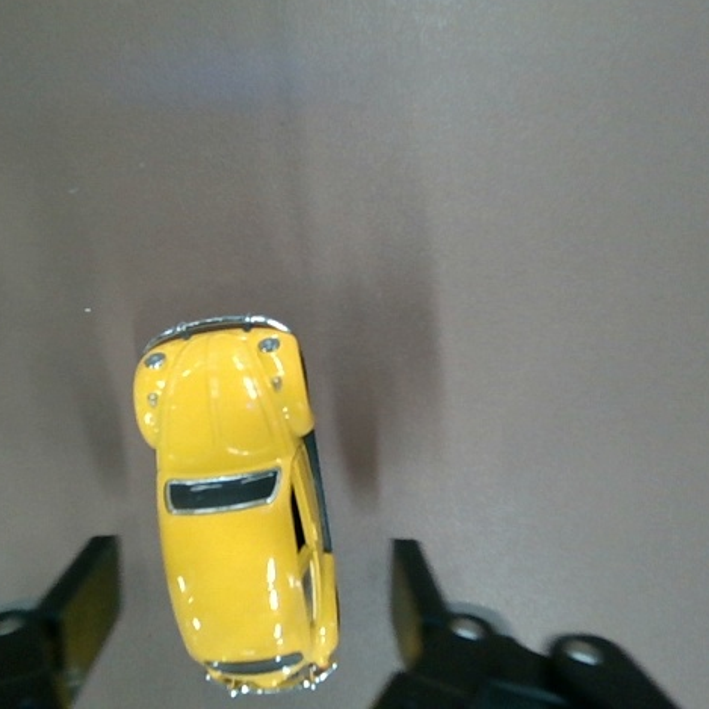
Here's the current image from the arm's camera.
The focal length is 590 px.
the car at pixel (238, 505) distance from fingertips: 0.030 metres
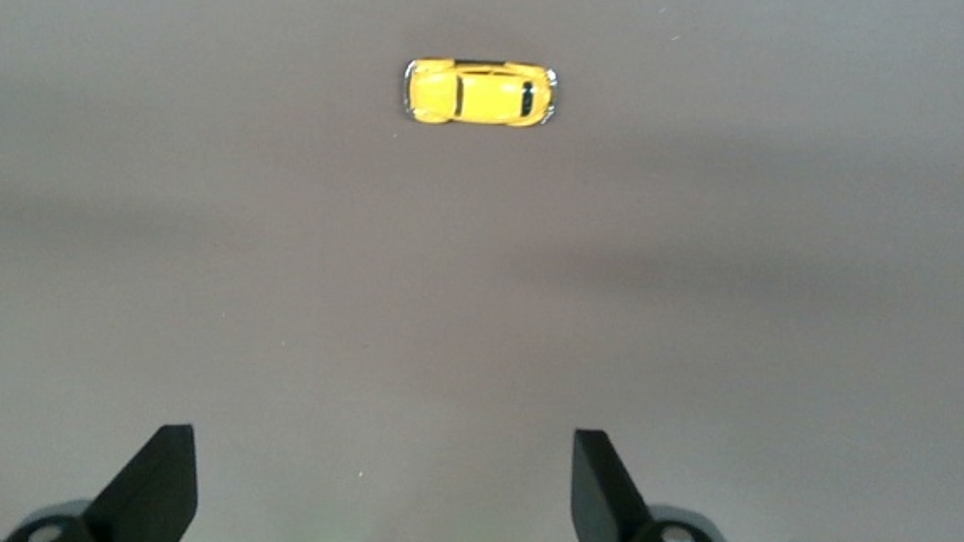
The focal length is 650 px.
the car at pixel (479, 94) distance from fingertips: 0.335 metres
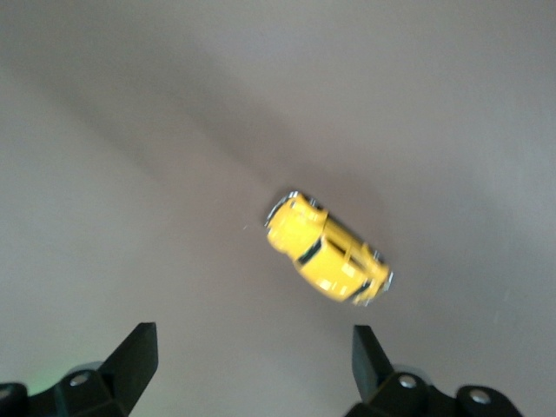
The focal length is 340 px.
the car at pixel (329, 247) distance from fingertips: 0.104 metres
